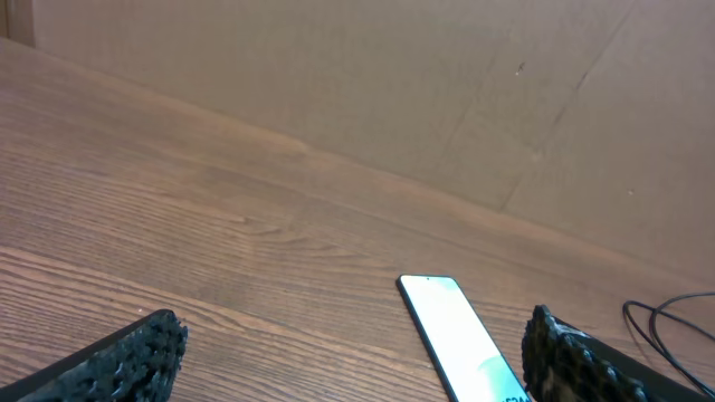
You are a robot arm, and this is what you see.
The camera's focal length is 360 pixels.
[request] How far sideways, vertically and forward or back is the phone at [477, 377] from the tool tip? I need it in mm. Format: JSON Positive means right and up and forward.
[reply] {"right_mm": 102, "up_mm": -199, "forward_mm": 140}
